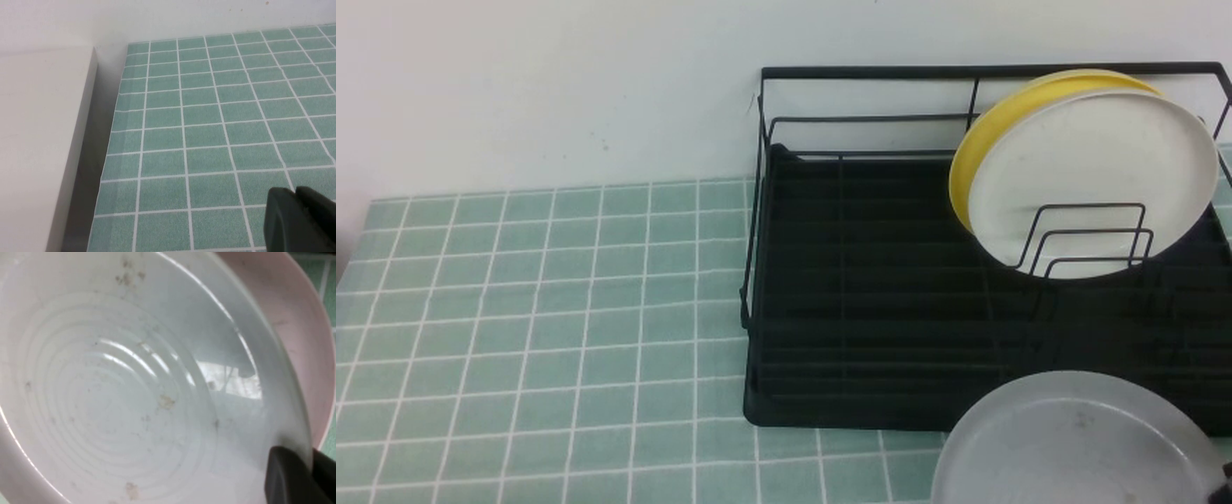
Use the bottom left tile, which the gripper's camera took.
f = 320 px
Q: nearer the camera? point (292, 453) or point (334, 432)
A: point (292, 453)
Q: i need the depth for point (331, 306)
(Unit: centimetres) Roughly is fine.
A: 19 centimeters
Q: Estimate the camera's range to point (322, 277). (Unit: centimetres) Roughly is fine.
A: 18 centimeters
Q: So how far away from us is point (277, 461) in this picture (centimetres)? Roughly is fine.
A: 10 centimeters
